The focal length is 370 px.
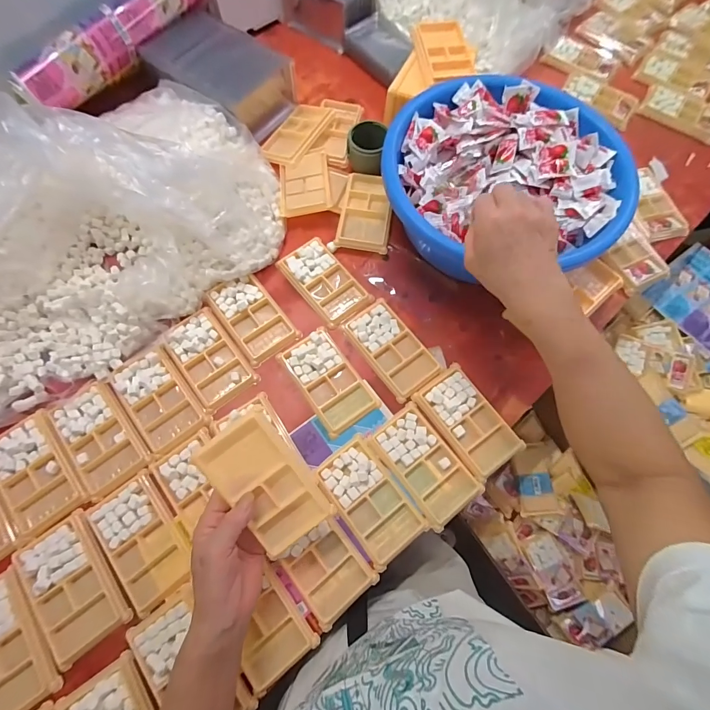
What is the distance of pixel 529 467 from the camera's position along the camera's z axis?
30.12 inches

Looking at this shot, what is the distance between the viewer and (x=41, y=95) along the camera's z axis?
1.783 ft

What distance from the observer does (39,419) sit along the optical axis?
1.519 feet

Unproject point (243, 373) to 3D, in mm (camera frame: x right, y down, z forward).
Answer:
(-151, 25, 494)

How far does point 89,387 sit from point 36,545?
0.188 meters

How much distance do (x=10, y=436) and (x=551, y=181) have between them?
78.2 centimetres

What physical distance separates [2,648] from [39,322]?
385 millimetres

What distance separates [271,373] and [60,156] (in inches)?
13.48

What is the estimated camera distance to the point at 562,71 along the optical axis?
0.739 metres

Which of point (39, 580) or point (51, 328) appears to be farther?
point (51, 328)

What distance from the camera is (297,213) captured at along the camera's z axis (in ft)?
1.890

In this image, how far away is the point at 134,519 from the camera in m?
0.423

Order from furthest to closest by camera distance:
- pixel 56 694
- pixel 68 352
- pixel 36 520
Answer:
pixel 68 352 → pixel 36 520 → pixel 56 694

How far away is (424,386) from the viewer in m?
0.500

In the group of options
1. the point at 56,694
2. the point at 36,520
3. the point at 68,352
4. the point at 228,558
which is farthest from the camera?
the point at 68,352

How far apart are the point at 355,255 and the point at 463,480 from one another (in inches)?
13.99

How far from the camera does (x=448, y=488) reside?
1.499 ft

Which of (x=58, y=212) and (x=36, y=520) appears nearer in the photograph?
(x=36, y=520)

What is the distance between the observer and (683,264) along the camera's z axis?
29.06 inches

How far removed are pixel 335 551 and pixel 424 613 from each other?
0.378 feet

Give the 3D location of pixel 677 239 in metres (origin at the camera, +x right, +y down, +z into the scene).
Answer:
(0.507, -0.181, 0.595)

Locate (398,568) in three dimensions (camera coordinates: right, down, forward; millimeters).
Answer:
(62, 304, 523)

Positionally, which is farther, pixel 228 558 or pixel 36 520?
pixel 36 520
